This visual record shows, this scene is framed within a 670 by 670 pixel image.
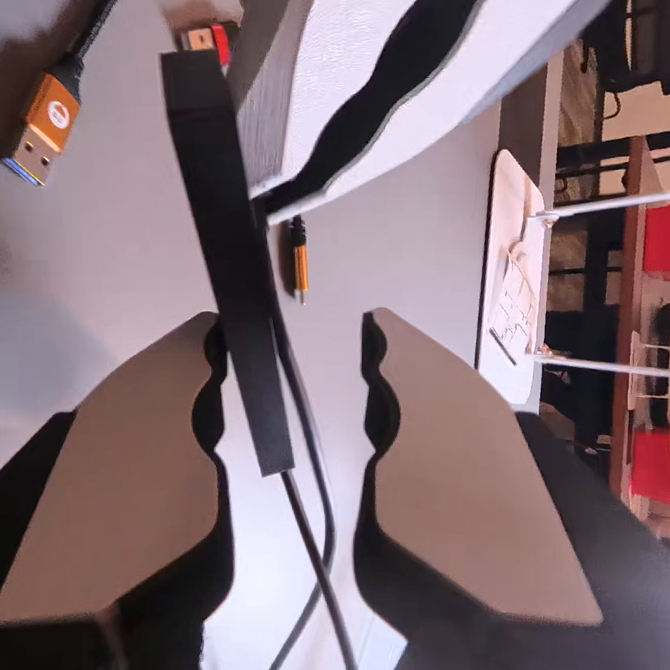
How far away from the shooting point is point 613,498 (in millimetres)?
80

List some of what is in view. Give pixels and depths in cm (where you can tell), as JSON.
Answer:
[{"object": "small red plug", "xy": [206, 38]}, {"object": "orange USB-A plug", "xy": [49, 123], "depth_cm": 14.9}, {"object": "hub", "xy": [220, 232], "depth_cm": 9.6}]

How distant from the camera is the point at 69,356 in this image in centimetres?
16.3

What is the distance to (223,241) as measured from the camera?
9.7cm

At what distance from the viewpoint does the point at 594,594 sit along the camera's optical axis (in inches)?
2.60

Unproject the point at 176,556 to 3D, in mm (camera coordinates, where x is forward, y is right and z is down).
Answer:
(66, -21, 29)

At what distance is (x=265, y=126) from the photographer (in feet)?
0.357

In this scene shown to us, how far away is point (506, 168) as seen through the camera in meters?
0.499

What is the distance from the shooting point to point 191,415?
0.090 metres

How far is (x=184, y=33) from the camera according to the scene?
0.199m

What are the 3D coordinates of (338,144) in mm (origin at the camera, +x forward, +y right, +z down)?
(127, 0, -45)
